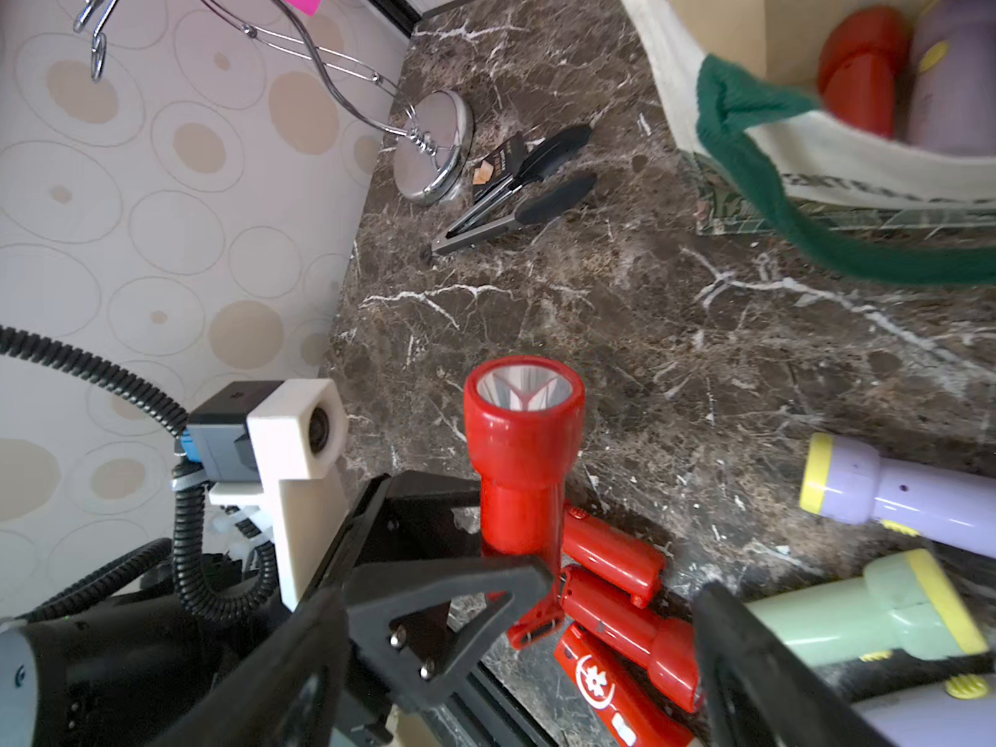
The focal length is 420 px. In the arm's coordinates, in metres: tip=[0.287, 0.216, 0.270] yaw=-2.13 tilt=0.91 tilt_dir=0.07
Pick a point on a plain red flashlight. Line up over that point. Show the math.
Plain red flashlight: pixel (524, 393)
Where the gripper would land: (745, 519)
Error right in the picture ≈ -0.033 m
Error up in the picture ≈ 0.057 m
Picture right, in the arm's axes = (cos(yaw), sin(yaw)) = (cos(-2.13), sin(-2.13)) = (-0.531, -0.848)
Picture up, in the arm's axes = (-sin(yaw), cos(yaw)) = (0.848, -0.531)
Move = error right × picture right + error up × picture up = -0.033 × (-0.531, -0.848) + 0.057 × (0.848, -0.531) = (0.066, -0.002) m
Goal = tip + move = (0.287, 0.216) + (0.066, -0.002) = (0.353, 0.214) m
Distance to move = √(0.066² + (-0.002)²) = 0.066 m
Lined up before the move (within 0.02 m)? 0.066 ≥ 0.02, so no
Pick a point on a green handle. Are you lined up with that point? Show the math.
Green handle: pixel (740, 102)
Where the gripper would land: (745, 519)
Error right in the picture ≈ 0.051 m
Error up in the picture ≈ 0.130 m
Picture right, in the arm's axes = (cos(yaw), sin(yaw)) = (cos(-2.13), sin(-2.13)) = (-0.531, -0.848)
Picture up, in the arm's axes = (-sin(yaw), cos(yaw)) = (0.848, -0.531)
Move = error right × picture right + error up × picture up = 0.051 × (-0.531, -0.848) + 0.130 × (0.848, -0.531) = (0.083, -0.112) m
Goal = tip + move = (0.287, 0.216) + (0.083, -0.112) = (0.370, 0.104) m
Distance to move = √(0.083² + (-0.112)²) = 0.139 m
Lined up (within 0.02 m)? 0.139 ≥ 0.02, so no
